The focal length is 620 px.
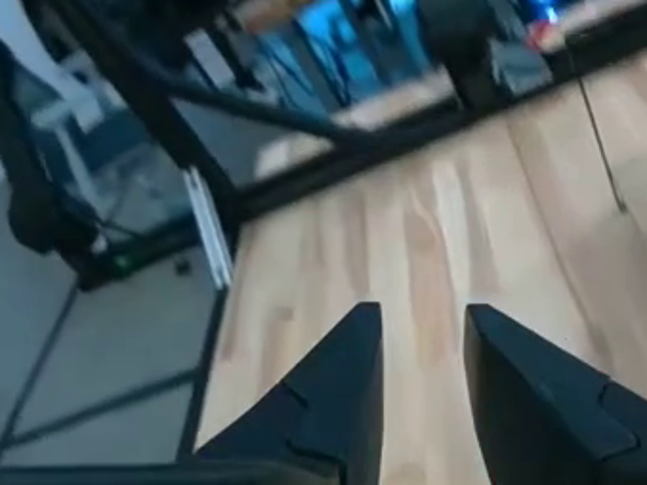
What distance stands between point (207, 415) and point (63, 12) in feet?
1.47

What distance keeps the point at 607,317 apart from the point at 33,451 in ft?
7.08

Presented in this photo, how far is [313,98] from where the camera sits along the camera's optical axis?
2.00m

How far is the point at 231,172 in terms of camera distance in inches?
33.14

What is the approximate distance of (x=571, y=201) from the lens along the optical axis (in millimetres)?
582

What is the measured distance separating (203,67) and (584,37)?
1.40 metres

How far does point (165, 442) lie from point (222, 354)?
1.31 m

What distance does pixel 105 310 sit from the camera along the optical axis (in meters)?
2.60

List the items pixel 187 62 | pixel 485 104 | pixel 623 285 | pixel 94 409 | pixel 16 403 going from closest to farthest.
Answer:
pixel 623 285
pixel 485 104
pixel 187 62
pixel 94 409
pixel 16 403

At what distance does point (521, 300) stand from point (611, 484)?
1.626 ft

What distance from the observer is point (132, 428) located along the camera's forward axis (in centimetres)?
199.3

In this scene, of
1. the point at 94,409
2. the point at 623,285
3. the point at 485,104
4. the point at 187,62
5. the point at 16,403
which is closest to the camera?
the point at 623,285

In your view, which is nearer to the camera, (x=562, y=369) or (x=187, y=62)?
(x=562, y=369)

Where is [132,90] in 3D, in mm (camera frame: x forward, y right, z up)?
(744, -220, 177)

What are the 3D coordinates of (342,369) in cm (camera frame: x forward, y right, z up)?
(7.9, 0.3, -1.6)

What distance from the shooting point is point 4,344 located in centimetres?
282.6

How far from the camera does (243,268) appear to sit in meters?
0.79

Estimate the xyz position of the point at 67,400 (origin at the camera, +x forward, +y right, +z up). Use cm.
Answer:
(228.2, -88.7, -54.9)

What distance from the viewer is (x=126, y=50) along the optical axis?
71.7 centimetres

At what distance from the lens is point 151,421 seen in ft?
6.45

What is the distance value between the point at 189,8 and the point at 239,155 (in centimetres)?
122.4

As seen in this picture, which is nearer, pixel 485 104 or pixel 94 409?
pixel 485 104

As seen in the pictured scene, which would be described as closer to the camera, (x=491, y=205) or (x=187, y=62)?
(x=491, y=205)
